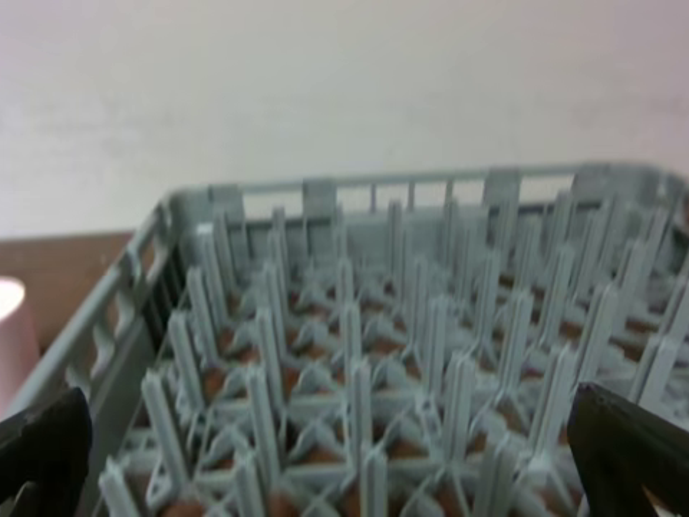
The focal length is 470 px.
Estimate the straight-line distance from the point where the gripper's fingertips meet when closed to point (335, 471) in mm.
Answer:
196

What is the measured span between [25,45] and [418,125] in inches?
18.11

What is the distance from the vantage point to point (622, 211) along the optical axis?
19.08 inches

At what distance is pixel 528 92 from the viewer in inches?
22.67

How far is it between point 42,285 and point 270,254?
0.254 m

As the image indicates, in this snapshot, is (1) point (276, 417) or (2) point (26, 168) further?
(2) point (26, 168)

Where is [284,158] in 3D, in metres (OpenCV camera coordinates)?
(-0.075, -0.126, 0.586)

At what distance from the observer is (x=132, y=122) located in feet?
1.804

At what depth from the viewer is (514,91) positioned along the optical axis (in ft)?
1.881

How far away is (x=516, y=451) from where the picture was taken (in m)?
0.273

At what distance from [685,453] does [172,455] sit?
0.251 m

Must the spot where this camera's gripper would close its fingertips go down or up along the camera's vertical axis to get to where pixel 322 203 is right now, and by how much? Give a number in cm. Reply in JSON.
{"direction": "up", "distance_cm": 9.0}

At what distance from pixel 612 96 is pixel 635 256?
1.113ft

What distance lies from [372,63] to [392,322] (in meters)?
0.317

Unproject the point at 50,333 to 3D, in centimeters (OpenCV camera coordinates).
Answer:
(-27.0, 6.9, 41.8)

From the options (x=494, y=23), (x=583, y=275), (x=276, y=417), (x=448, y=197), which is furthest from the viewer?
(x=494, y=23)

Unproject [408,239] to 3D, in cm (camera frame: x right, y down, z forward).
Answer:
(6.1, -1.9, 44.8)

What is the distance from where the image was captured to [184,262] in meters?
0.460

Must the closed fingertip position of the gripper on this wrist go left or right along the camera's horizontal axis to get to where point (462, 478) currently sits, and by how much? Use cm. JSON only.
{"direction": "right", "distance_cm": 6.9}

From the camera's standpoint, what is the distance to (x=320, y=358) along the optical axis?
37.1cm

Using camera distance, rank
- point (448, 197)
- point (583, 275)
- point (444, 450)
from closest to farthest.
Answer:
point (444, 450), point (583, 275), point (448, 197)

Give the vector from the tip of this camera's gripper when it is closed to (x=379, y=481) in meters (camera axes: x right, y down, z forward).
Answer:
(0.017, 0.059, 0.100)

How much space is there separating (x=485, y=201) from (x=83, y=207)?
49.6cm

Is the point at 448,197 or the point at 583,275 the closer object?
the point at 583,275

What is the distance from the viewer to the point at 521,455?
272mm

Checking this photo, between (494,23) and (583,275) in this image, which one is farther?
(494,23)

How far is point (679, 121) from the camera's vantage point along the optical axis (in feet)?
2.004
